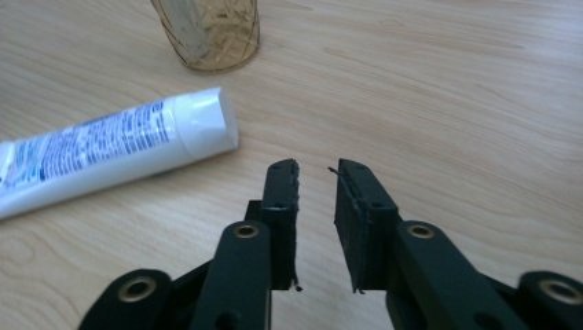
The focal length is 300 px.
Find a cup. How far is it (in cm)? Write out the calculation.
Location: (211, 26)
Edges: (168, 35), (259, 35)
Size in pixels = 259 - 168 = 91 px
Real size ≈ 6.7 cm
Depth = focal length · real size / size in pixels = 300 · 6.7 / 91 = 22.1 cm
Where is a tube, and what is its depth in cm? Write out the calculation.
Location: (134, 143)
Edges: (102, 117), (121, 181)
Size in pixels = √((121 - 102)² + (181 - 117)²) = 67 px
Real size ≈ 3.8 cm
Depth = focal length · real size / size in pixels = 300 · 3.8 / 67 = 17.0 cm
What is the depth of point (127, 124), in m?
0.160
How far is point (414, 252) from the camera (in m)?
0.062
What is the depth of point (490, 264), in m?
0.140
